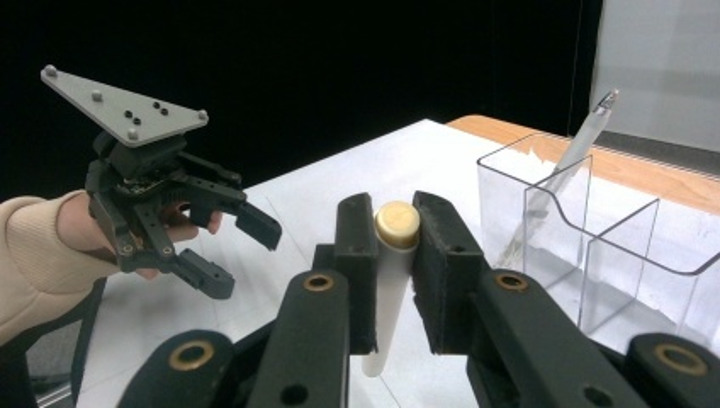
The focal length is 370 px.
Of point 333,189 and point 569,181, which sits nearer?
point 569,181

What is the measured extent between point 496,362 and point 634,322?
16.4 centimetres

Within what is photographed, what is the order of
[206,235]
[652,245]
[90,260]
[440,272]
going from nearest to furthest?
1. [440,272]
2. [652,245]
3. [90,260]
4. [206,235]

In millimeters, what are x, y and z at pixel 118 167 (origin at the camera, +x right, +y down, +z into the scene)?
(-164, -25, 249)

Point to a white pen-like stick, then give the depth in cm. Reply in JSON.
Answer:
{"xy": [391, 281], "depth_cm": 10.6}

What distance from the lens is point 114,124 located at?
232 millimetres

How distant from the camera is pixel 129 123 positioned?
238mm

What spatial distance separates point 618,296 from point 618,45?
1.708 m

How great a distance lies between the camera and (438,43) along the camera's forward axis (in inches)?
51.27

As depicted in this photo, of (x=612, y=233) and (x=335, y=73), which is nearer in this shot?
(x=612, y=233)

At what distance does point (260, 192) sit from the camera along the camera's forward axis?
1.690ft

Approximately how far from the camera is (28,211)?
0.278 metres

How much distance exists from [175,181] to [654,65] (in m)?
1.729

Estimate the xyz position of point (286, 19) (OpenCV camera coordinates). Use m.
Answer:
(-0.213, -0.546, 1.083)

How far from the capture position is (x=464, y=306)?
0.077 m

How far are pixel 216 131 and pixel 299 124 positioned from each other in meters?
0.260

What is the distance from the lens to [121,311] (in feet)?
1.159

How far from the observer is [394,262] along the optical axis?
98mm
